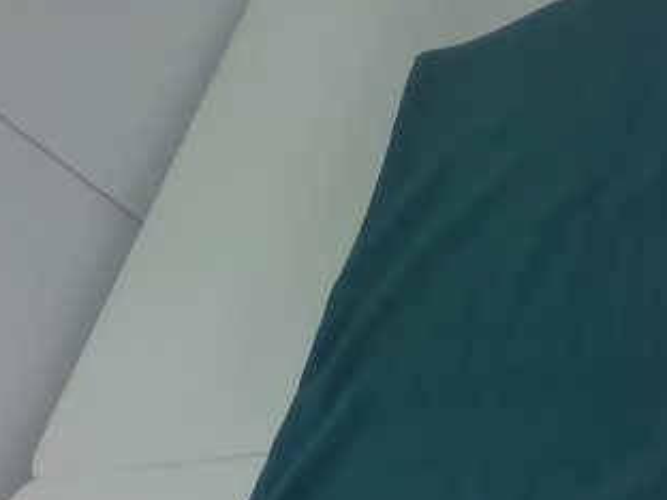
- Estimate the distance from the camera to point (385,407).
Options: 0.615 m | 1.125 m | 2.057 m
- 0.615 m
- What's the depth to the shirt at (653,385)?
Options: 0.500 m | 0.278 m
- 0.500 m
- how far the shirt at (653,385) from point (283,182)
Options: 0.558 m | 0.387 m
- 0.387 m
- At what distance from the camera does point (206,20) appear?
Options: 1.061 m | 1.605 m
- 1.061 m
- Looking at this photo, what's the depth of point (152,92)?
Options: 0.680 m | 1.017 m | 0.304 m | 0.455 m
- 1.017 m
- I need to know which of point (283,182) and point (657,409) is farther from the camera.
Options: point (657,409) | point (283,182)
- point (283,182)
